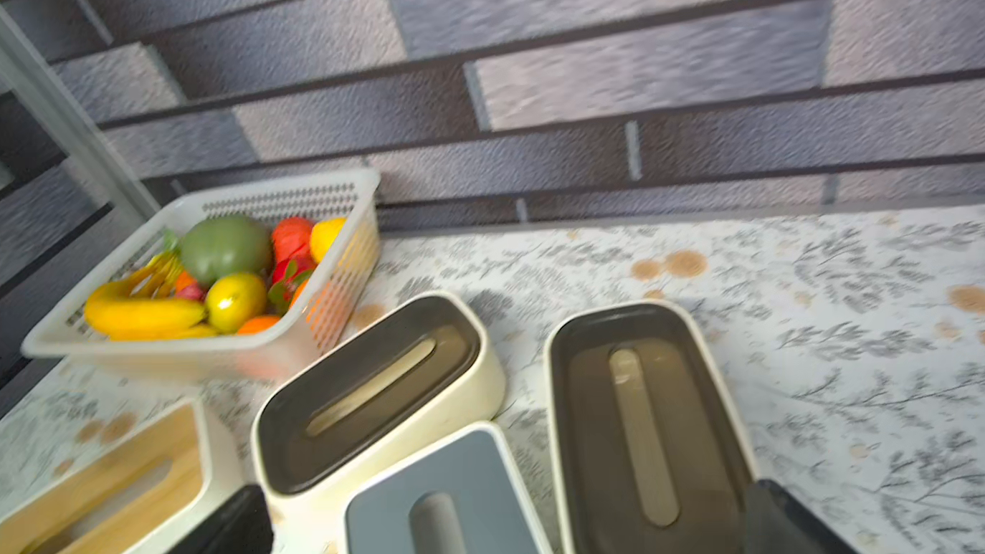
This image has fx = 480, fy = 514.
Query: Sideways move to line up with the grey-lid box at [380, 547], please. Round it.
Result: Measured sideways from the fingers, the position of the grey-lid box at [380, 547] is 8 centimetres to the left.
Query: Tell me how far into the scene the grey-lid box at [380, 547] sits, measured from the camera. Round it.
Result: The camera depth at the grey-lid box at [380, 547] is 31 centimetres.
Query: What's the left-right separation from the fingertips to the brown-lid box at [582, 435]? Round it.
Result: The side offset from the fingertips to the brown-lid box at [582, 435] works out to 5 centimetres to the right.
Query: Is the gripper going to be short of the brown-lid box at [582, 435] even after moving 9.2 centimetres in the direction it points?
Result: Yes.
Query: What is the vertical displacement of the grey-lid box at [380, 547] from the gripper axis in the gripper's own frame? Round it.
Result: Measured in the wrist cam image, the grey-lid box at [380, 547]'s vertical distance from the end effector's aim line is 22 centimetres down.
